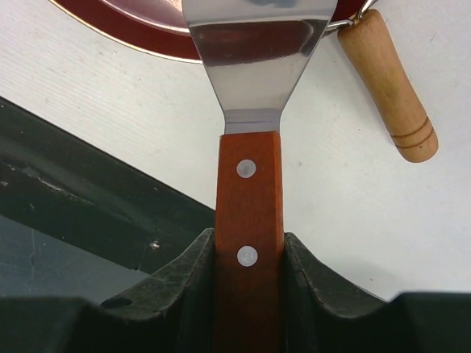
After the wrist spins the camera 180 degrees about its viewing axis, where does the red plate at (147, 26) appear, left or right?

right

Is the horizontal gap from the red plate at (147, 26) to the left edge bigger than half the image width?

no

